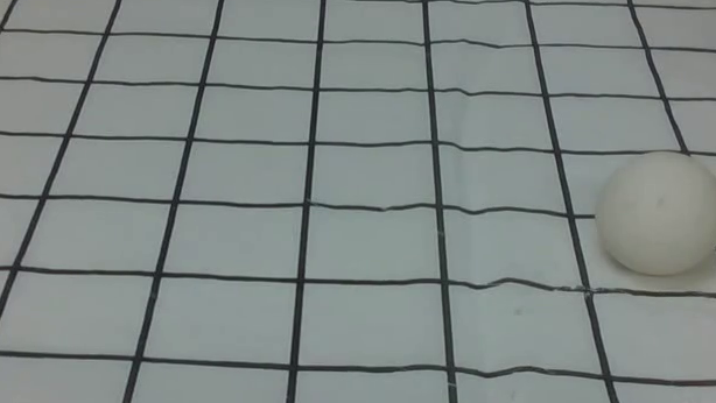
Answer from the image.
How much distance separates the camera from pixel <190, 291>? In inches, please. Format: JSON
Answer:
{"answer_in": 13.3}
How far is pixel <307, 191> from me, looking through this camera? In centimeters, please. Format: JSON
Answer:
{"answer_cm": 38.1}
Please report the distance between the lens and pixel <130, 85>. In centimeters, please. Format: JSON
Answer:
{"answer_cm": 43.0}
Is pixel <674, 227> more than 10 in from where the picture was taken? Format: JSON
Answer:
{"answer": true}
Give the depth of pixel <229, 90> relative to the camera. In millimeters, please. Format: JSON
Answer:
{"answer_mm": 431}
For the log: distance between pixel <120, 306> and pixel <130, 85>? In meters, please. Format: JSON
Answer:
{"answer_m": 0.130}
